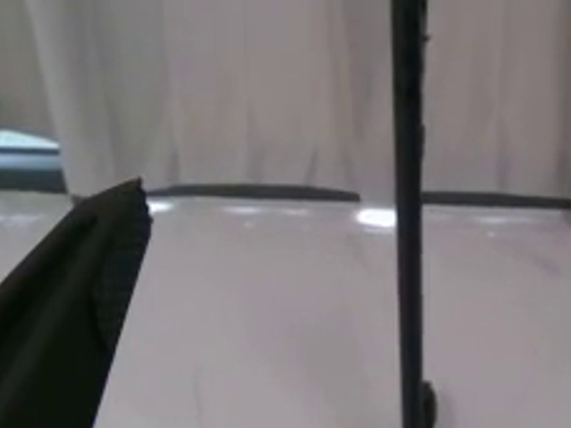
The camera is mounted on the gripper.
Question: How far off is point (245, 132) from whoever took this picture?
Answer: around 160.3 centimetres

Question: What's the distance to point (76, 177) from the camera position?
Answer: around 161.0 centimetres

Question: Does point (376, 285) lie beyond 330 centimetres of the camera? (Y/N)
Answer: N

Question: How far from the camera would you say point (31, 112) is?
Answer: around 166.0 centimetres

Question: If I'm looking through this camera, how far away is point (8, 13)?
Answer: around 155.3 centimetres

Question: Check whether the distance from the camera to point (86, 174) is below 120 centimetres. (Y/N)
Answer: N

